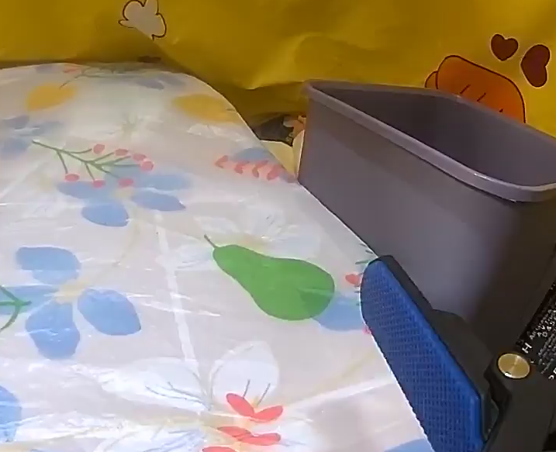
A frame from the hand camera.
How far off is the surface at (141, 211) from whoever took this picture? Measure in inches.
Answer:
Roughly 13.8 in.
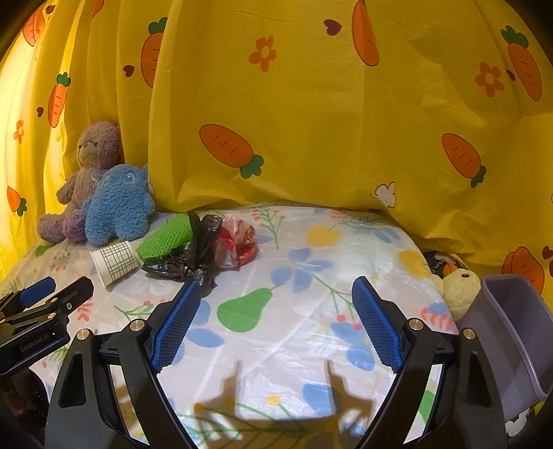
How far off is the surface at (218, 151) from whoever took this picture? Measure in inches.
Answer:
Roughly 17.9 in.
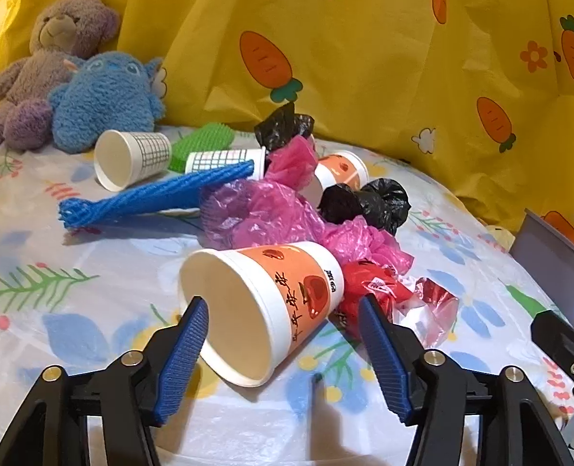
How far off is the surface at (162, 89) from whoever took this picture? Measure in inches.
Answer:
Roughly 16.8 in.
